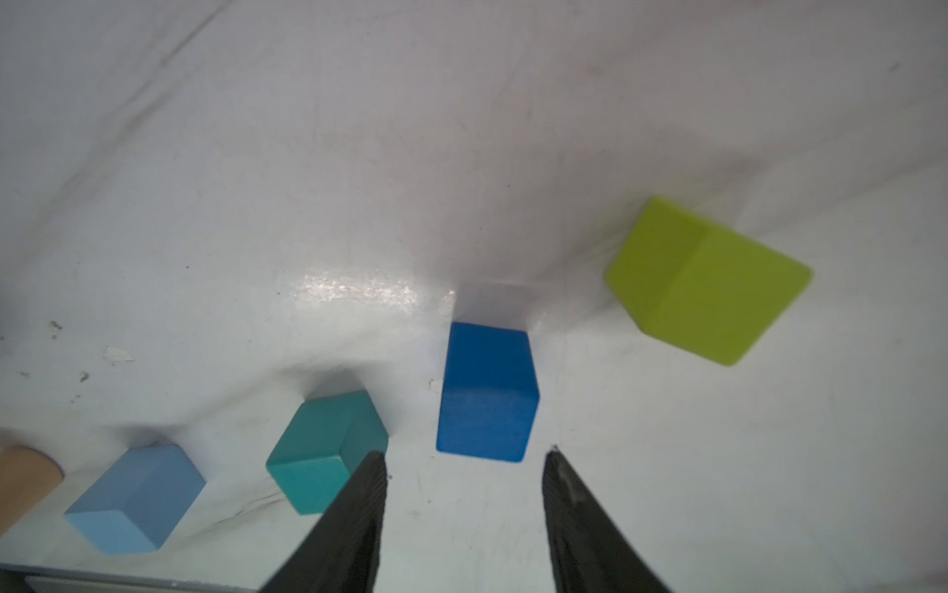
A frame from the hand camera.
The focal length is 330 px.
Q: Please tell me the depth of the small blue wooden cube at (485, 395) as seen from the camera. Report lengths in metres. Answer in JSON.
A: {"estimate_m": 0.100}
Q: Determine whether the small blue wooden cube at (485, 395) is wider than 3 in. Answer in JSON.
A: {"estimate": false}
